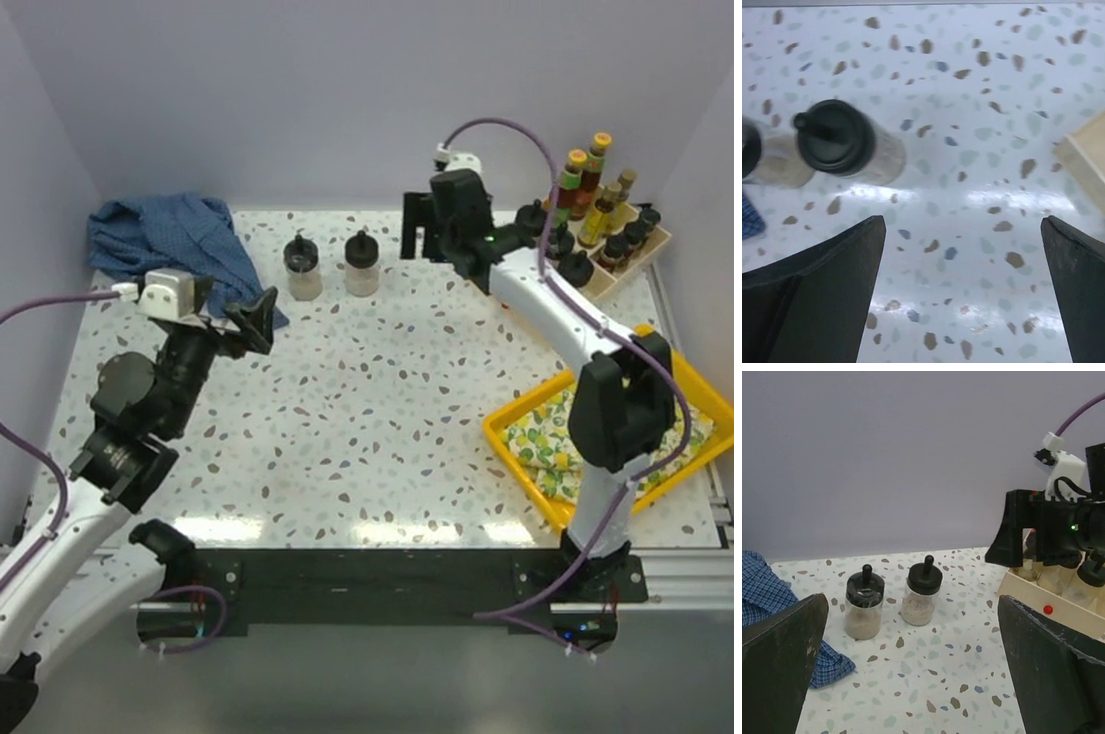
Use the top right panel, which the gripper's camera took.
What's the approach-axis offset to the lid located at (833,136) from the fingertips? Give it in cm. A rough figure will do. Leave out the unit.

10

left or right for the lid located at (833,136)

left

